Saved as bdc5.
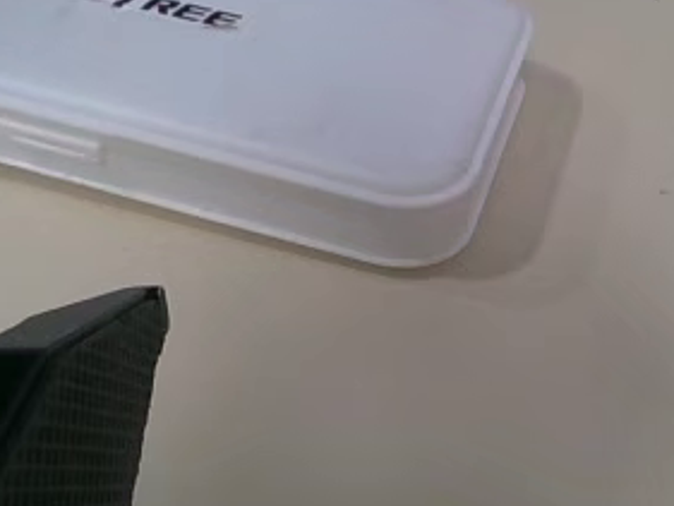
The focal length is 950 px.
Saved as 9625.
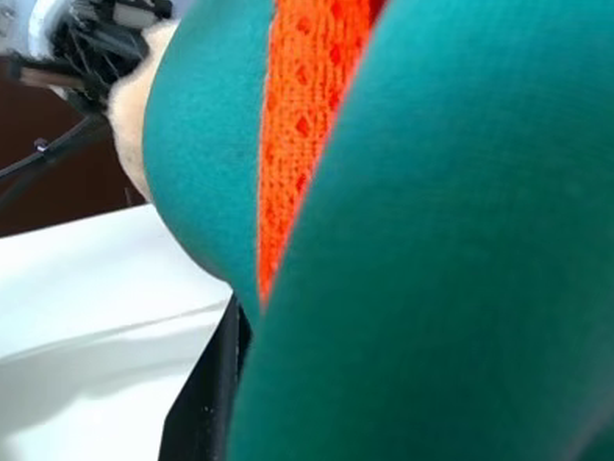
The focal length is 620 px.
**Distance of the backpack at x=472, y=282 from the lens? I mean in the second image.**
Around 5.0 cm.

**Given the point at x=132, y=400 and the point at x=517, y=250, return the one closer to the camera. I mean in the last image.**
The point at x=517, y=250.

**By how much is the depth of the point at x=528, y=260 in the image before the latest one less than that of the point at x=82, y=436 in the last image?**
12.6 cm.

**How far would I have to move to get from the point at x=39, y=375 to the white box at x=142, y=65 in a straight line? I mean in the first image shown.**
Around 13.8 cm.

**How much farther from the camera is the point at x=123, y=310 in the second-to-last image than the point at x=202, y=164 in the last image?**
2.1 cm.

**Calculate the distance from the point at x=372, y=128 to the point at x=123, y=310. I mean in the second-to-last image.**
Around 10.6 cm.

